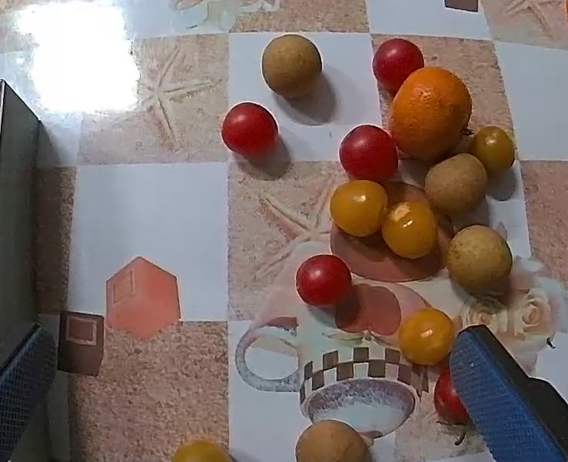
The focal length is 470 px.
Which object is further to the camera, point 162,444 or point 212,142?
point 212,142

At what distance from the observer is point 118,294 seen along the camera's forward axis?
0.595 feet

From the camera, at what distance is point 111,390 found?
17.4 centimetres

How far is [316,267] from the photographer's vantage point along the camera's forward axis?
6.74 inches

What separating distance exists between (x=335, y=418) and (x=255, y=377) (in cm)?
3.6

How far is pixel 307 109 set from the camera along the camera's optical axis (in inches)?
7.82

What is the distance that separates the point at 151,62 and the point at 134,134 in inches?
1.42

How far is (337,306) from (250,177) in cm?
6.3

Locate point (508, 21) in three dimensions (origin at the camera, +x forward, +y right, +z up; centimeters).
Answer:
(21.3, 12.1, 10.8)

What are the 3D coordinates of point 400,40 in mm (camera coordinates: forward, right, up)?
(186, 51, 80)

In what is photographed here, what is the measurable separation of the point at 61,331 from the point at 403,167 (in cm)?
15.8

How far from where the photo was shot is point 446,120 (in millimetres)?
166

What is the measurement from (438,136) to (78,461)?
0.194 m

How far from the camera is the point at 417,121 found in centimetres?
16.8

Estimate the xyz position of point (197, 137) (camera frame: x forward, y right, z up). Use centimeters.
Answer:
(19.4, -3.6, 3.9)

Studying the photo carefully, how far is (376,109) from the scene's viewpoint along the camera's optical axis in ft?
0.657

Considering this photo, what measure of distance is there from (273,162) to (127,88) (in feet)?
0.245

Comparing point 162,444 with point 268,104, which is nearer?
point 162,444

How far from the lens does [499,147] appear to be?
0.179 meters

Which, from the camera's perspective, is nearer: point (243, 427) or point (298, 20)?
point (243, 427)

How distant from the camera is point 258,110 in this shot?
0.588 ft
